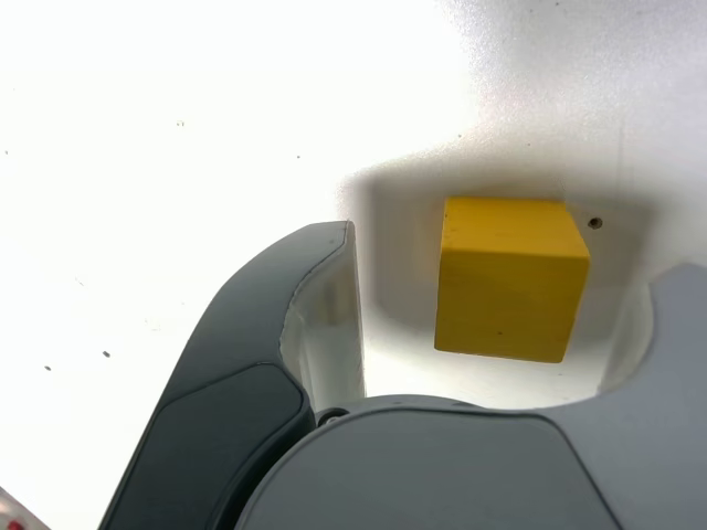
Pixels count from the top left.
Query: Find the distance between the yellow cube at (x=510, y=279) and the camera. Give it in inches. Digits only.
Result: 5
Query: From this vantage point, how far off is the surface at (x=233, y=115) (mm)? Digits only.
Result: 159
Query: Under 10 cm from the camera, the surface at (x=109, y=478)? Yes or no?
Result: No
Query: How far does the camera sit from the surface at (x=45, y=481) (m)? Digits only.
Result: 0.38
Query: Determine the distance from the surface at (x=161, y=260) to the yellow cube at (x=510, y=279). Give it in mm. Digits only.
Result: 160
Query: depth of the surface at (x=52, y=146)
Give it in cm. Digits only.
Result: 19
